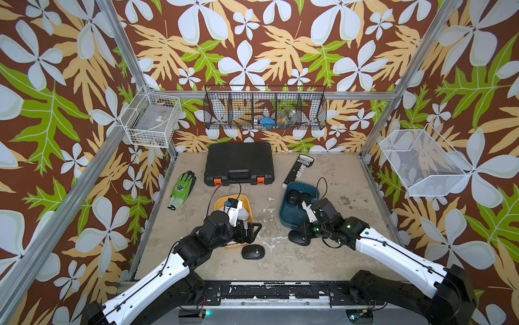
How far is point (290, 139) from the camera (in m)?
1.180
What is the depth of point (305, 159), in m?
1.183
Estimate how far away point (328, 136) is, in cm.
117.3
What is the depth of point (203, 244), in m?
0.579
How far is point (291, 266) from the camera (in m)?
0.826
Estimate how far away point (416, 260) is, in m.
0.456
